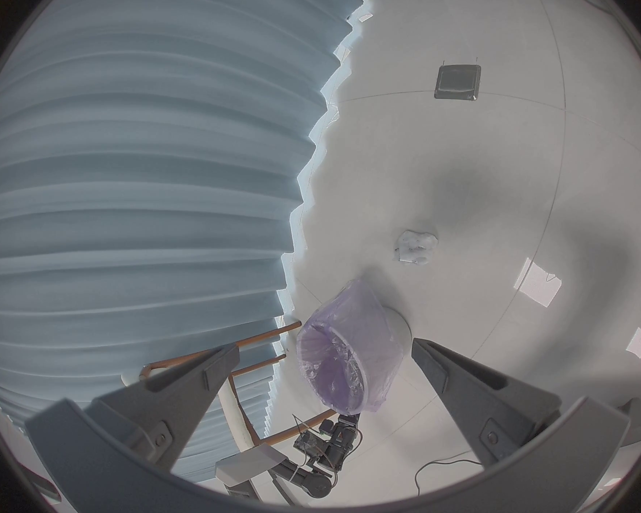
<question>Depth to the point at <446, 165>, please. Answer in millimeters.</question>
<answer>355 millimeters.</answer>
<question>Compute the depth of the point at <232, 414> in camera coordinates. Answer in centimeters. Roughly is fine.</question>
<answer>44 centimeters.</answer>
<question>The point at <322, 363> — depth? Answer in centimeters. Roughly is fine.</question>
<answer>44 centimeters.</answer>
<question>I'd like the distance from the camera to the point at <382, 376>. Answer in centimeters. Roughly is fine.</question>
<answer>31 centimeters.</answer>
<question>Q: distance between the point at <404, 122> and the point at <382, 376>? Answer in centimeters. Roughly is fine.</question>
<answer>61 centimeters.</answer>
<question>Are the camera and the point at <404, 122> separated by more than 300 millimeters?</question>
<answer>Yes.</answer>
